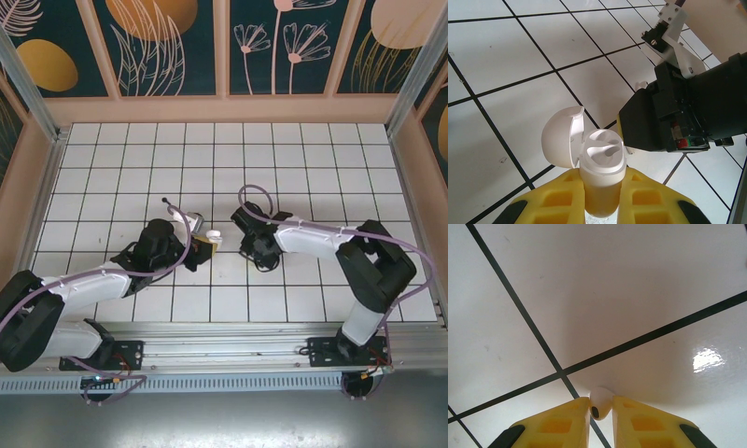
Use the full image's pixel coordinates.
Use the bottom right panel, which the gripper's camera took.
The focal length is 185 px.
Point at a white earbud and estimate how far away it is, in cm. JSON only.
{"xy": [600, 400], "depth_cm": 9.5}
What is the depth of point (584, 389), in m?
0.102
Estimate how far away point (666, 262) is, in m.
0.073
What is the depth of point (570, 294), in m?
0.087
